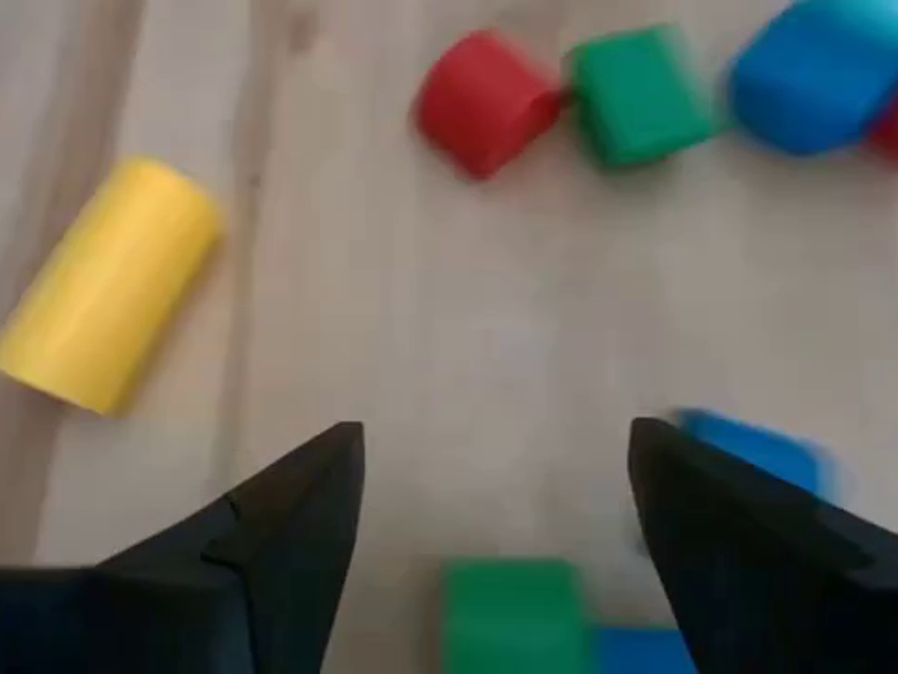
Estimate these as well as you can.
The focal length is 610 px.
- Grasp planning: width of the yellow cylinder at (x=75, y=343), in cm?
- 3.1 cm
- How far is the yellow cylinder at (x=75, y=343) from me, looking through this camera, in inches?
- 5.6 in
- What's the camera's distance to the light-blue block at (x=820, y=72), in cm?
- 16.6 cm
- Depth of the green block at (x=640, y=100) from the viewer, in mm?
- 166 mm
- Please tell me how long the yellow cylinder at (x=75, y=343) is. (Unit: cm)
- 6.1 cm
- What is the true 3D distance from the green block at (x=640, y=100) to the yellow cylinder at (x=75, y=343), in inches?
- 6.2 in
